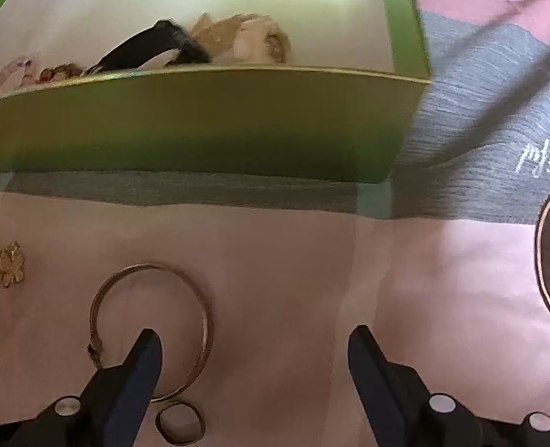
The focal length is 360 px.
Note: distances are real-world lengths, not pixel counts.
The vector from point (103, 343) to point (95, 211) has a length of 6.5cm.
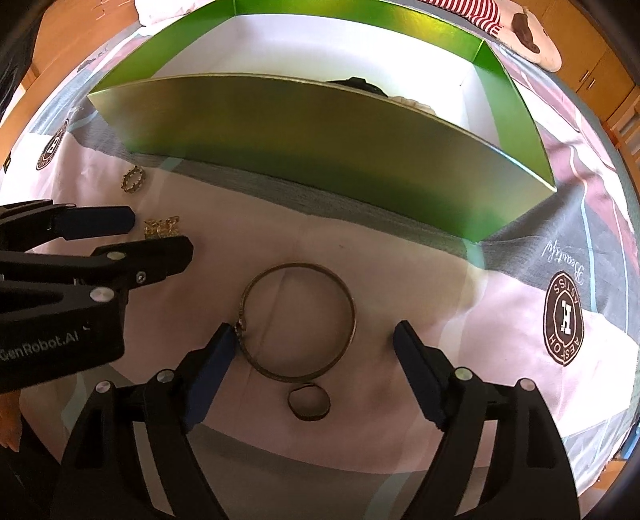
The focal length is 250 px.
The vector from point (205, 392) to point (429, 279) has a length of 11.8cm.
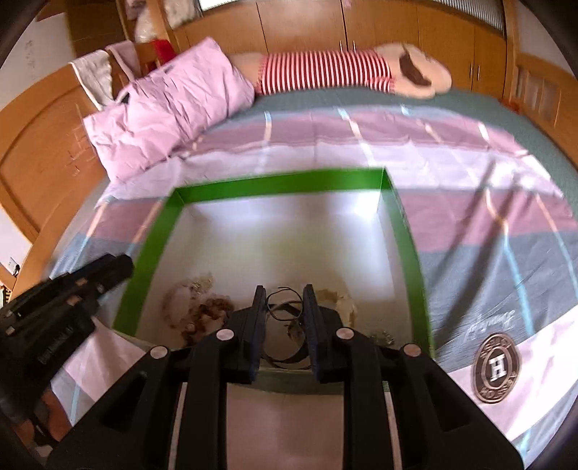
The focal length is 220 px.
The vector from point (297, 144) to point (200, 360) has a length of 44.5cm.
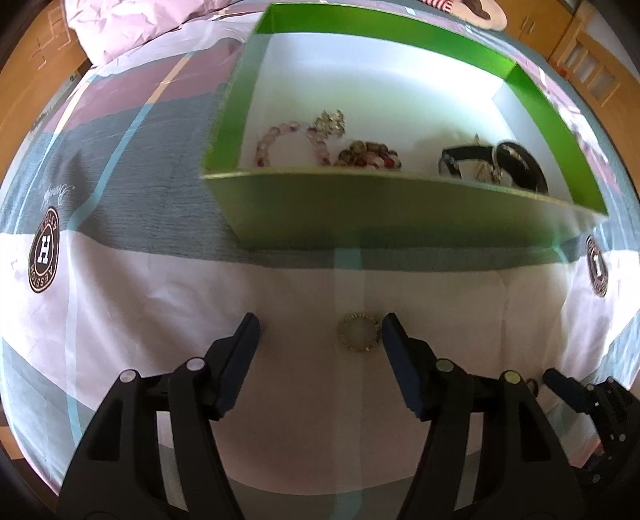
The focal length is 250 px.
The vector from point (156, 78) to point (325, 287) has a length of 31.3cm.
